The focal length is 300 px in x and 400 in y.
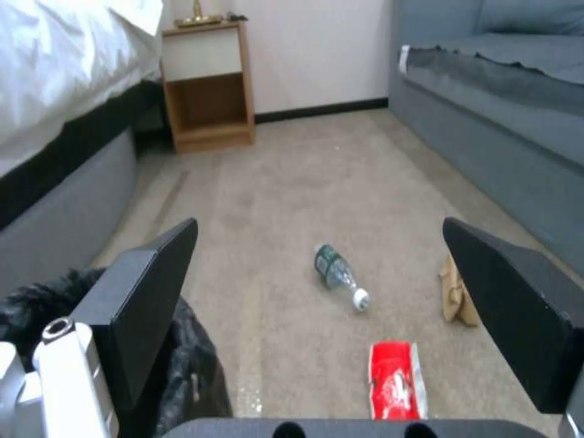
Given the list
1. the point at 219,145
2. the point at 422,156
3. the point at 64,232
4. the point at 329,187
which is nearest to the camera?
the point at 64,232

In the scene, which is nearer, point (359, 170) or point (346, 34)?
point (359, 170)

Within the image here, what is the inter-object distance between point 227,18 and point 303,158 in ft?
2.560

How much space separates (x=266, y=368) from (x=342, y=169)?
79.4cm

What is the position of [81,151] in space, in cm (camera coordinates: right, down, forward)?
(-63.7, -15.8, 88.7)

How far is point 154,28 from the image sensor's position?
43.86 inches

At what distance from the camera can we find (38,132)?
2.177ft

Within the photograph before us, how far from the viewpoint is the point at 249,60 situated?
170.6cm

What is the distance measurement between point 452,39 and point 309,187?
82.6cm

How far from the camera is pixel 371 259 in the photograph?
773 millimetres

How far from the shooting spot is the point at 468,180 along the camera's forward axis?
3.407 feet

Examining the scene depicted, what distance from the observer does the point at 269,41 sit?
1693 millimetres

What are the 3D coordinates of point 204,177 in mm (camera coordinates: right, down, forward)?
(-389, -143, 1286)

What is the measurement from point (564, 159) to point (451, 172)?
469 millimetres

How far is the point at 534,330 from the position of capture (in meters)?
0.084

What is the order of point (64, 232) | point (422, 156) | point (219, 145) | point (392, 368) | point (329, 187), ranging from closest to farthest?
point (392, 368), point (64, 232), point (329, 187), point (422, 156), point (219, 145)

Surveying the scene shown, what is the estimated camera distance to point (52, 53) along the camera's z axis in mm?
724

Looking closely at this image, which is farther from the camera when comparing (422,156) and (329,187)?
(422,156)

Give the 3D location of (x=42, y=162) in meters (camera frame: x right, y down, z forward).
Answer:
(-0.615, -0.107, 0.721)

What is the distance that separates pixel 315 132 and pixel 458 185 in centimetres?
80.0

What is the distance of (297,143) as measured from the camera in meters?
1.499

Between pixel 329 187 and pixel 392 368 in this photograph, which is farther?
pixel 329 187

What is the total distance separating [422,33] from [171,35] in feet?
4.100
